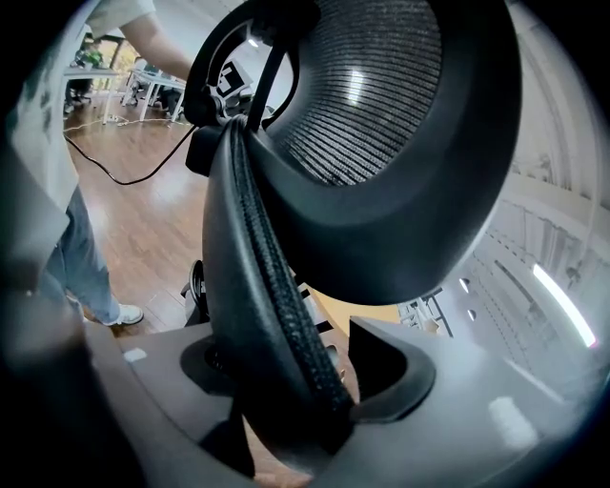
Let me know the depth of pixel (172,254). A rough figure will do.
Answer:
About 0.86 meters from the camera.
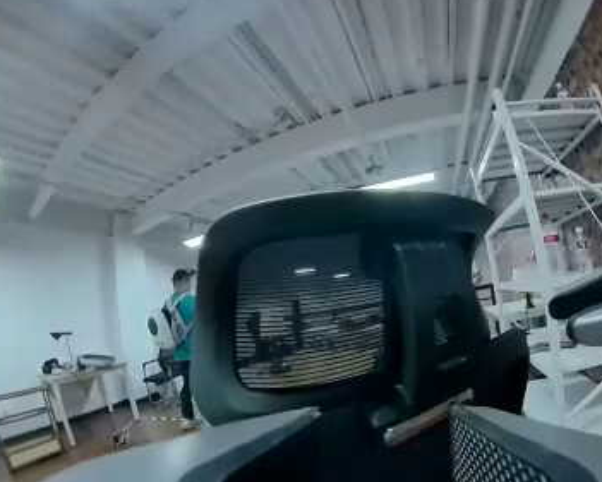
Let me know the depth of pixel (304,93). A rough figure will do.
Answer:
About 2.47 meters from the camera.
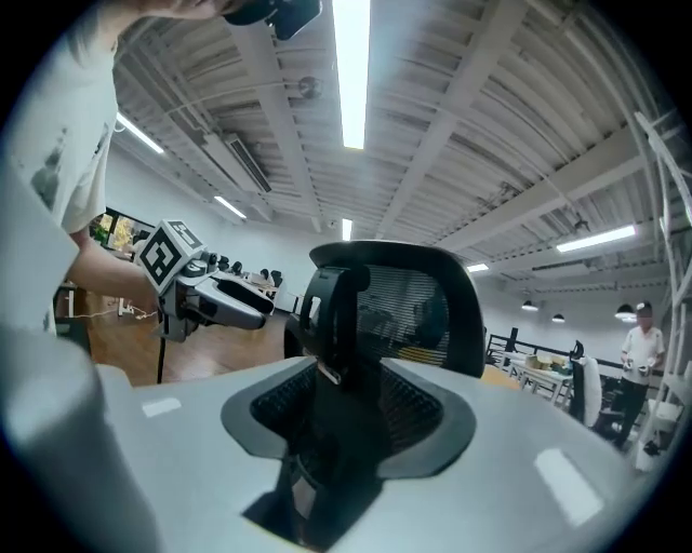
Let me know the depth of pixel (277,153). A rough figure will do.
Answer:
About 2.23 meters from the camera.
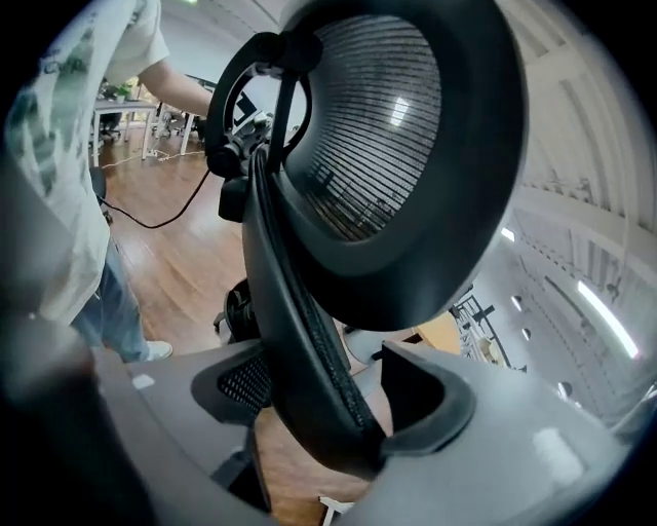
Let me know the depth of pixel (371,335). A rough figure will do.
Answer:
About 1.63 meters from the camera.
